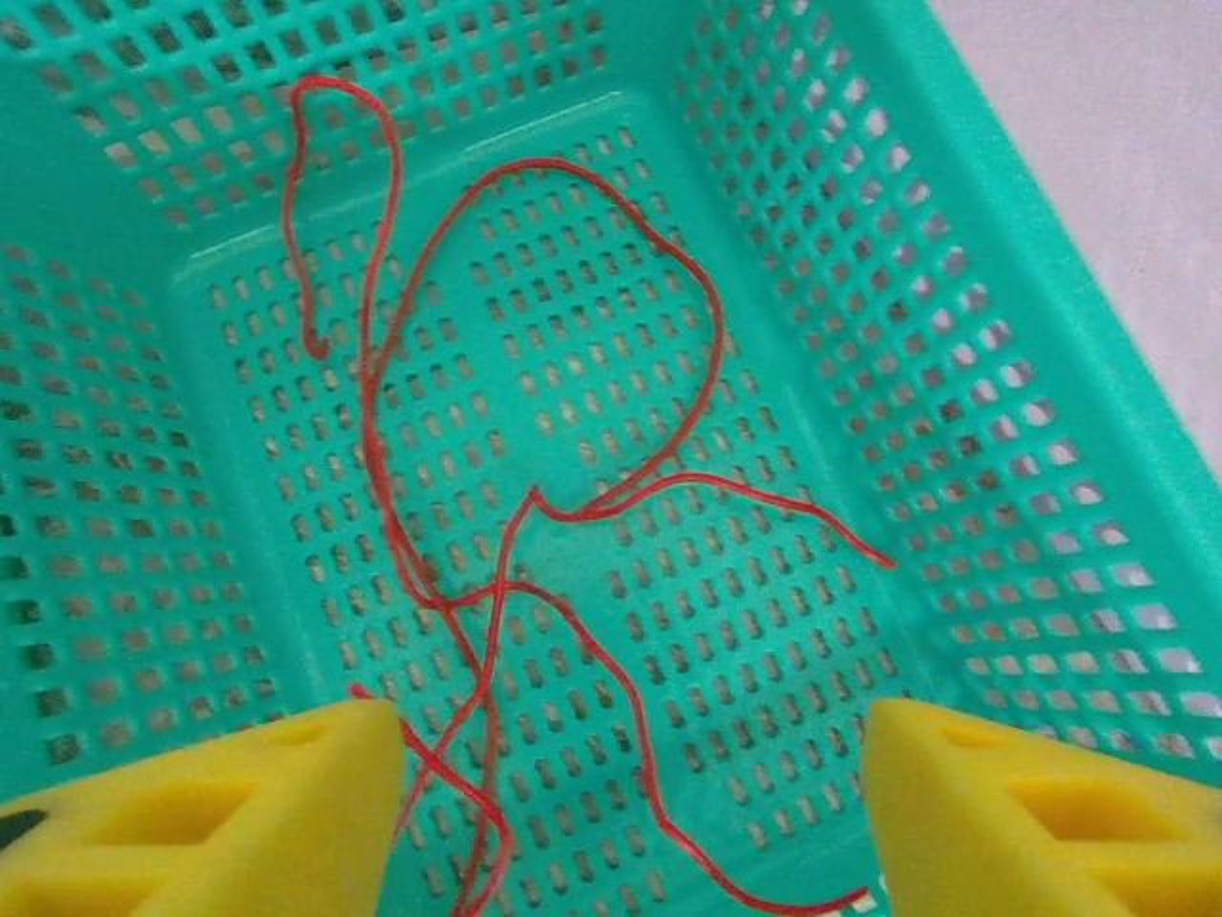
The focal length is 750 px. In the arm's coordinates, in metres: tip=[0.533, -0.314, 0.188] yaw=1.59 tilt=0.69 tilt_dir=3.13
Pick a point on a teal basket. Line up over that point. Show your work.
Teal basket: pixel (936, 377)
Where the gripper would land: (619, 684)
Offset right in the picture ≈ 0.089 m
Offset up in the picture ≈ 0.086 m
Picture right, in the arm's axes = (cos(yaw), sin(yaw)) = (cos(1.59), sin(1.59)) = (-0.019, 1.000)
Picture up, in the arm's axes = (-sin(yaw), cos(yaw)) = (-1.000, -0.019)
Move = offset right * picture right + offset up * picture up = 0.089 * (-0.019, 1.000) + 0.086 * (-1.000, -0.019) = (-0.088, 0.087) m
New position = tip + move = (0.533, -0.314) + (-0.088, 0.087) = (0.445, -0.227) m
Distance to move = sqrt((-0.088)^2 + 0.087^2) = 0.124 m
Lined up to begin with (within 0.02 m)? 0.124 >= 0.02, so no
